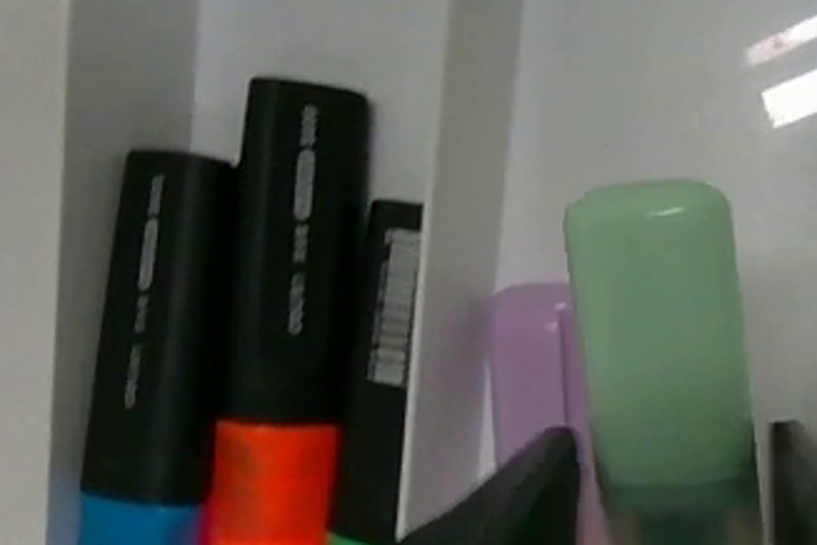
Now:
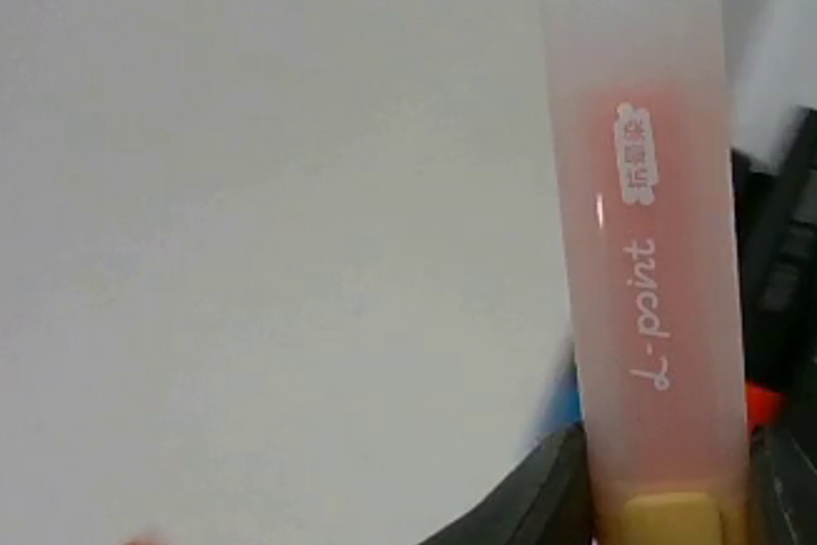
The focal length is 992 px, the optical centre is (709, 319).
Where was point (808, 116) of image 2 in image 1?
[251, 87]
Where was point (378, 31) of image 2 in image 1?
out of view
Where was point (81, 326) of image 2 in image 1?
out of view
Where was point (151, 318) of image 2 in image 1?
out of view
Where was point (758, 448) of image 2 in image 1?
on the gripper
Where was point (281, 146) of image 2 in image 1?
out of view
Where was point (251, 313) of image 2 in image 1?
out of view
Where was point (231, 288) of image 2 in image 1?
out of view
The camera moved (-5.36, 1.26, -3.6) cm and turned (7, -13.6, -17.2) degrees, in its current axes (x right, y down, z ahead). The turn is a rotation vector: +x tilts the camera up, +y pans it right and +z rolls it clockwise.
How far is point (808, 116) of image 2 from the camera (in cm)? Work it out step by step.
Same point in image 1: (251, 87)
Lens distortion: small
With the camera's turn undone = (251, 87) rotated by (-7, 13.6, 17.2) degrees = (579, 142)
Disparity in x = 579 - 808 = -229 px
Pixels from centre = 579 - 709 = -130 px
Depth = (focal length * move right - pixels from centre * move ahead) / disparity = (992 * (-5.36) - (-130) * (-3.6)) / (-229) = (-5317.12 - 468) / (-229) = -5785.12 / (-229) = 25.3 cm
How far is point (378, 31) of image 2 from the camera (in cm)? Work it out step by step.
Same point in image 1: out of view, so can't triangulate
Estimated depth: about 35.4 cm
